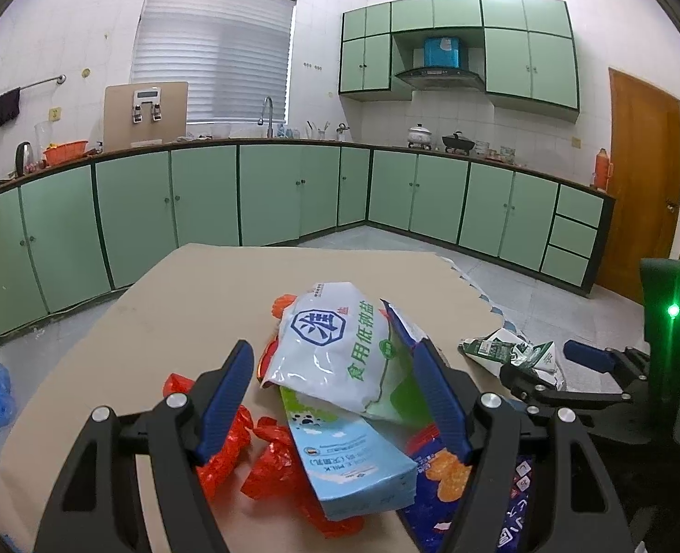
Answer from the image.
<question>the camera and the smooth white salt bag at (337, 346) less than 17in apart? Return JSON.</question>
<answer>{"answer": true}</answer>
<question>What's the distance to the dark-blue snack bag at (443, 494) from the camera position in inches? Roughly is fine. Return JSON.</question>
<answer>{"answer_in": 5}</answer>
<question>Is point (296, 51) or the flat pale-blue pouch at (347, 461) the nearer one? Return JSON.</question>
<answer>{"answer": "flat pale-blue pouch at (347, 461)"}</answer>
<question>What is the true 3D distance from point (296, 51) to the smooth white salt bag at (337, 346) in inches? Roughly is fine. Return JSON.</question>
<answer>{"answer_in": 112}</answer>
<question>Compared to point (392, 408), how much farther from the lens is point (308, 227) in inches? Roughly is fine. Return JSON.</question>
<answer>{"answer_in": 79}</answer>
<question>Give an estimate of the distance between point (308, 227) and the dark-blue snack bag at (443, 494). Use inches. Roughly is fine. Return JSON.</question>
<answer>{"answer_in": 84}</answer>
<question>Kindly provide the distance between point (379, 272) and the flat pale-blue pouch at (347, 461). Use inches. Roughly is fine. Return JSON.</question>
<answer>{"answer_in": 14}</answer>
